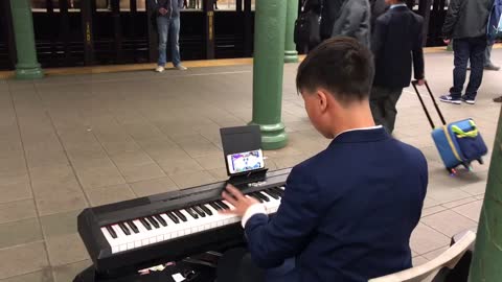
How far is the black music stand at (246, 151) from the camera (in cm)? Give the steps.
Edge pixels: (240, 126), (248, 183)
True span: about 24.0 cm
Apparent span = sqrt((248 - 240)^2 + (183 - 126)^2) = 58 px
Focal length: about 500 px
Distance = focal length * true span / apparent span = 500 * 24.0 / 58 = 206.9 cm
